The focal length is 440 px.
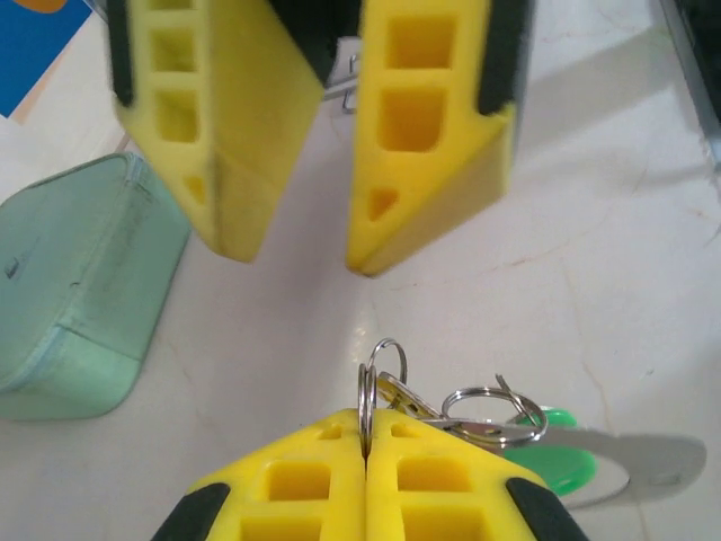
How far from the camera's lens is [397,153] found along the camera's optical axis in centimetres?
7.4

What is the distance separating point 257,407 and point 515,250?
21.9cm

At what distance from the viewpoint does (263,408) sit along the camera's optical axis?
0.328m

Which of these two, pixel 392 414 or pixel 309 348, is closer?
pixel 392 414

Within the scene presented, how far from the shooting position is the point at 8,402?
368 mm

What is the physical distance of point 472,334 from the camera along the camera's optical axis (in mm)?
289

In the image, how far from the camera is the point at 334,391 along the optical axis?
31.0 cm

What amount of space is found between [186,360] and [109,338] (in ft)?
0.219

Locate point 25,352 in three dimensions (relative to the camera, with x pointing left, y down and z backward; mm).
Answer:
(258, 63, -337)

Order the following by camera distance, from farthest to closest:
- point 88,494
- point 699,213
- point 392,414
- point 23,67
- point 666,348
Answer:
1. point 23,67
2. point 88,494
3. point 699,213
4. point 666,348
5. point 392,414

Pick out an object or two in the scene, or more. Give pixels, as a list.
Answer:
- small silvery split ring (367, 383)

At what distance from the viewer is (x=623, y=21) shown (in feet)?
1.234

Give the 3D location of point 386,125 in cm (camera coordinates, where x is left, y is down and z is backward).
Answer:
(-0.4, -2.5, -7.7)

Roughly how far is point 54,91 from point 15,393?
0.499 metres

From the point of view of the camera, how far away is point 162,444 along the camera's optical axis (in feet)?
1.149

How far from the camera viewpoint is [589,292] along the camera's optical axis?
270mm

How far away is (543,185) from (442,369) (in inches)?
6.13
